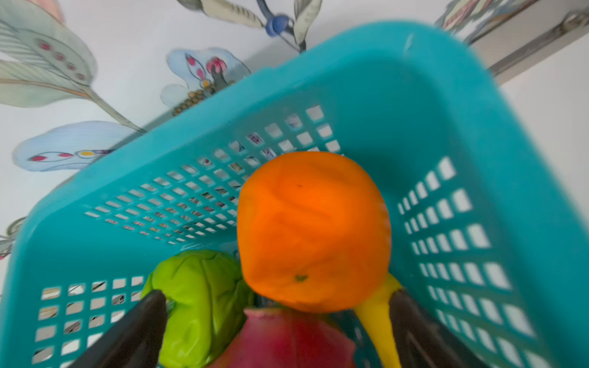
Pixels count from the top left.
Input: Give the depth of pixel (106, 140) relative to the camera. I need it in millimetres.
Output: 146
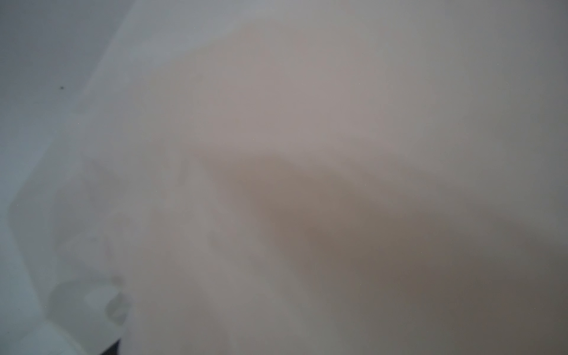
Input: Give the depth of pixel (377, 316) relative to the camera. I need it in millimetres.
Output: 83
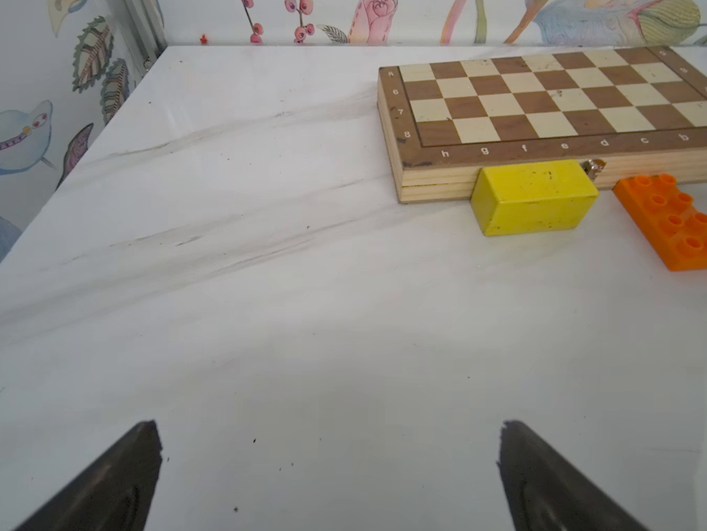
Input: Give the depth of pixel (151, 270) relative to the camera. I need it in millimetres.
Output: 217
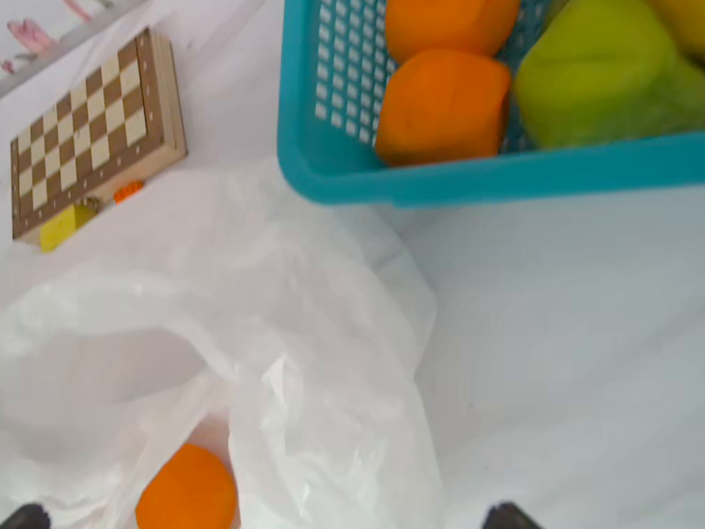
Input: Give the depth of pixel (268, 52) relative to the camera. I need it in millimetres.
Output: 392
